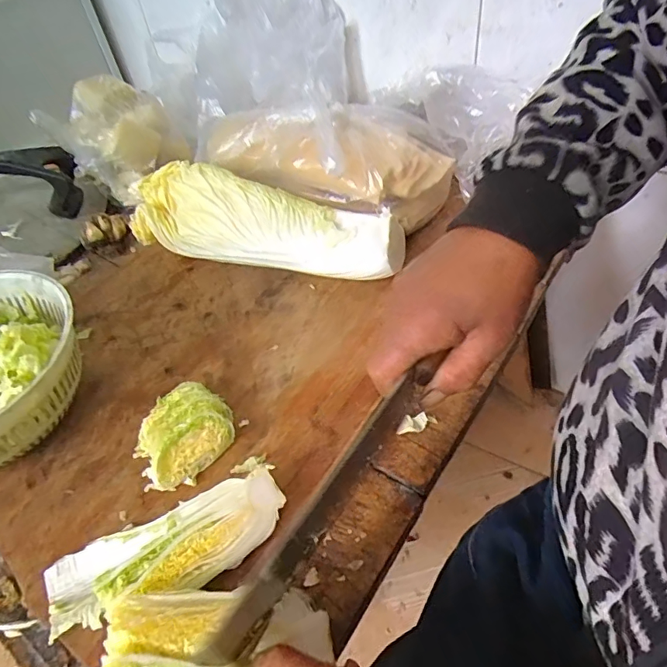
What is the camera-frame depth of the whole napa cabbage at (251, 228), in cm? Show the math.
Edges: (138, 201), (406, 246)
True size parallel to the image plane ≈ 29.7 cm
Size in pixels = √((406 − 138)² + (246 − 201)²) = 272 px
Focal length ≈ 490 px
Distance = focal length × true size / size in pixels = 490 × 29.7 / 272 = 53.5 cm
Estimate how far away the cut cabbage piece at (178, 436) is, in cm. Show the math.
Edges: (186, 381), (186, 485)
True size parallel to the image plane ≈ 8.4 cm
Size in pixels = 485 − 381 = 104 px
Distance = focal length × true size / size in pixels = 490 × 8.4 / 104 = 39.6 cm
